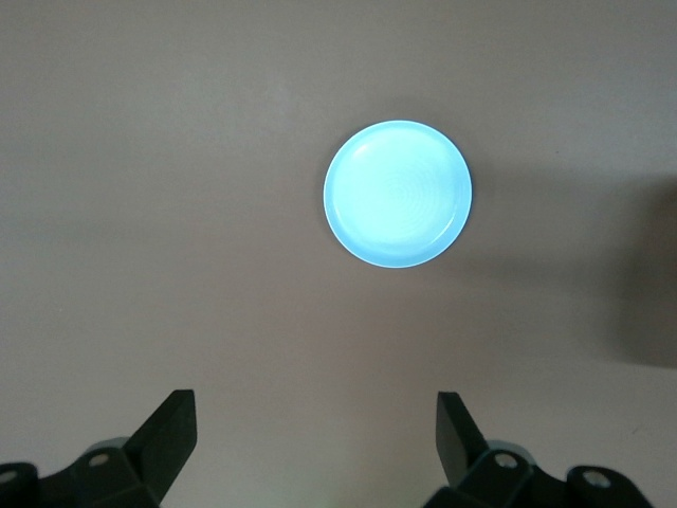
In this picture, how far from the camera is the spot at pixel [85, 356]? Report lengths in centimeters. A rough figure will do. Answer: 65 cm.
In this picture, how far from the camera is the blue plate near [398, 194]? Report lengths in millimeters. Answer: 532 mm.
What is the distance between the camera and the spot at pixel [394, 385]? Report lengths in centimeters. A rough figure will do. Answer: 61 cm.
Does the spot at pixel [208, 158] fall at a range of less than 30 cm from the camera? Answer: No.
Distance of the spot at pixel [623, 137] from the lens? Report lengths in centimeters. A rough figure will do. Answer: 49 cm.
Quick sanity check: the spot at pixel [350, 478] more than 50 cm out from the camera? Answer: Yes.
